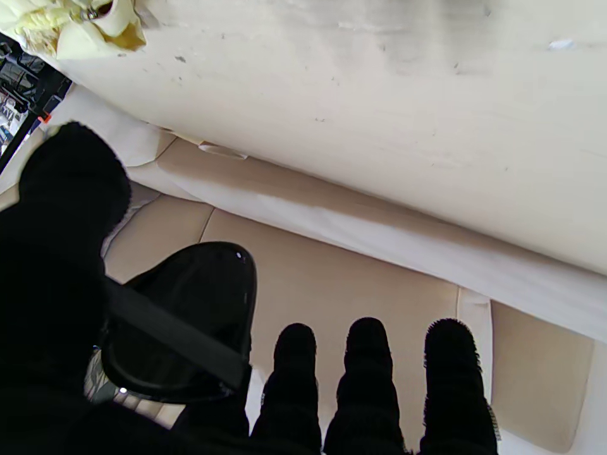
The difference in camera distance, pixel (292, 65) minus pixel (484, 78), is nine centimetres.
The difference in camera distance, pixel (390, 195) minus pixel (392, 172), is seven centimetres.
Pixel (324, 272) sits forty-six centimetres from the camera.
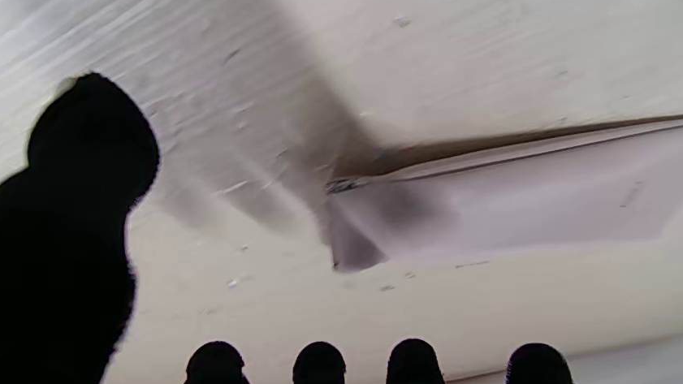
The difference in camera distance, pixel (582, 170) minus pixel (296, 67), is four centimetres.
Pixel (327, 12) sits fifteen centimetres from the camera.
